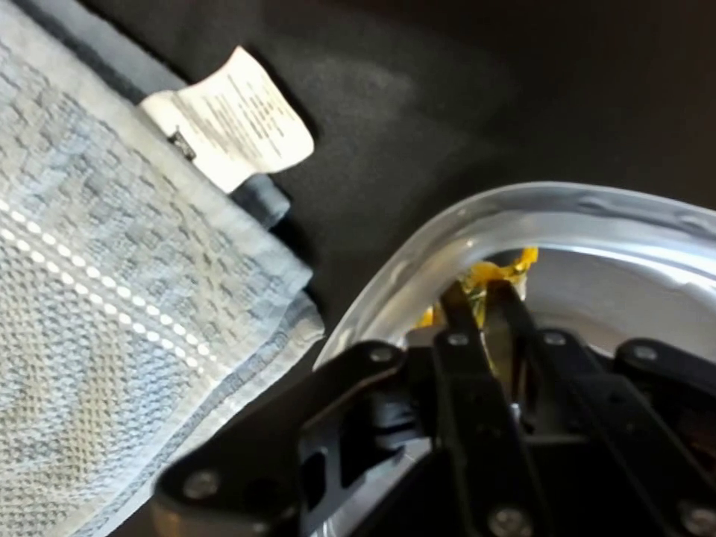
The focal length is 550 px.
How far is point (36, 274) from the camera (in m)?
0.181
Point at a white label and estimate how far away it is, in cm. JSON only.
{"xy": [238, 123], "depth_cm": 16.2}
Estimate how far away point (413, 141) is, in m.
0.172
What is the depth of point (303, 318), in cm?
19.2
